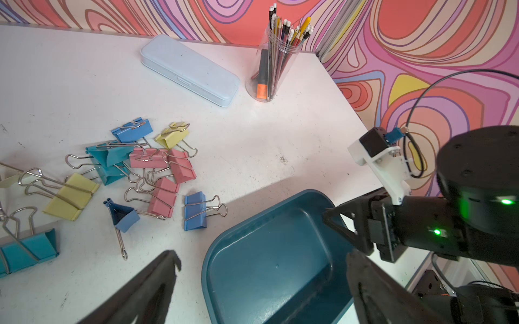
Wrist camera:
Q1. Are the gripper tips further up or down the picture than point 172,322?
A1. Up

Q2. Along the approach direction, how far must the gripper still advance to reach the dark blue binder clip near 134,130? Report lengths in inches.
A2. 8.9 in

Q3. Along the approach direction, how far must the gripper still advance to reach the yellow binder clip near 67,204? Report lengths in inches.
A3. 4.7 in

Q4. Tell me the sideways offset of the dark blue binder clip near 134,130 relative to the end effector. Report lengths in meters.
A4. Left 0.208 m

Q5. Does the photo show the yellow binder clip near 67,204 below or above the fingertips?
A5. Above

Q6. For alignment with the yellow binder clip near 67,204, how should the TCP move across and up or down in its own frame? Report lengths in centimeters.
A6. Left 24.4 cm, down 6.3 cm

